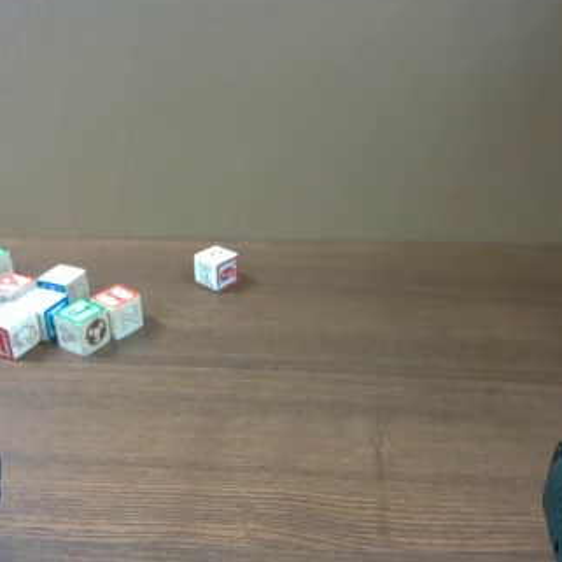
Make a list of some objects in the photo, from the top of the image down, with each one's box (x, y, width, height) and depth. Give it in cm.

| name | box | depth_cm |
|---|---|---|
| white letter block | [194, 245, 44, 47] | 52.0 |
| white letter block | [37, 264, 52, 41] | 48.4 |
| white letter block | [93, 285, 51, 55] | 45.3 |
| white letter block | [14, 287, 54, 54] | 44.8 |
| white letter block | [54, 299, 56, 56] | 42.9 |

